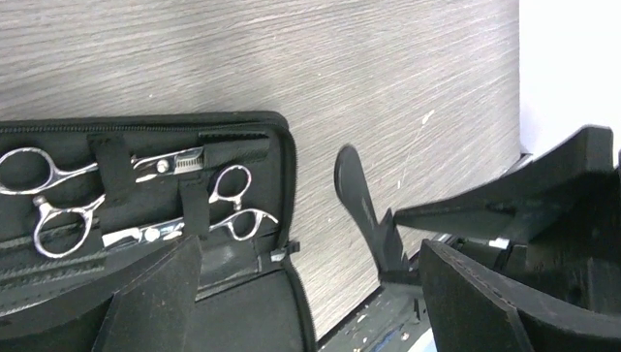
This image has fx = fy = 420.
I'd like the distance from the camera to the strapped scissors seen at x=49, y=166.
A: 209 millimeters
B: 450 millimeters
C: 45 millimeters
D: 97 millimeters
A: 209 millimeters
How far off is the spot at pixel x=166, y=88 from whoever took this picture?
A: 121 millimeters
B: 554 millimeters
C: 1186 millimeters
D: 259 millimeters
D: 259 millimeters
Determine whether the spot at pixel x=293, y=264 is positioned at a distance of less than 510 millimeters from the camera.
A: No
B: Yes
B: Yes
